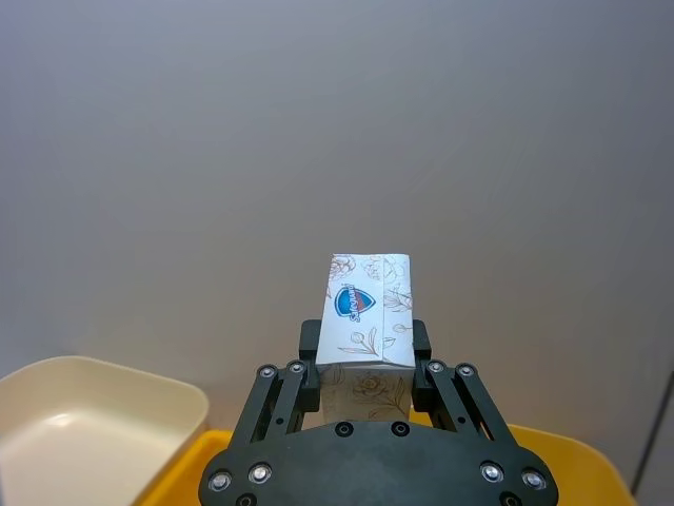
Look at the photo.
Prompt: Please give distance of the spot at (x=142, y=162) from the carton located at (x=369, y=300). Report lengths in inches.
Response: 13.7 in

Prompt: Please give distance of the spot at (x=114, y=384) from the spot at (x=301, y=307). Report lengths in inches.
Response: 10.9 in

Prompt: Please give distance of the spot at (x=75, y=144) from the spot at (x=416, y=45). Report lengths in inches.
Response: 14.1 in

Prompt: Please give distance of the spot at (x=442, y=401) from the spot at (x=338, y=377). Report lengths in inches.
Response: 1.5 in

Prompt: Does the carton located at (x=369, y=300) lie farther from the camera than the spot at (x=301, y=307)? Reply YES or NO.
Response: NO

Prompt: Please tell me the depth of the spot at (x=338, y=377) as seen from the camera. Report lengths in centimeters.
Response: 15.0 cm

